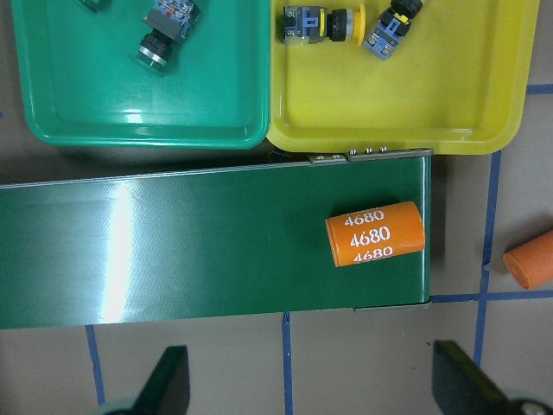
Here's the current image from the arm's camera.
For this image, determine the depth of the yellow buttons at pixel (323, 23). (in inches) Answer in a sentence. The depth is 14.6 inches.
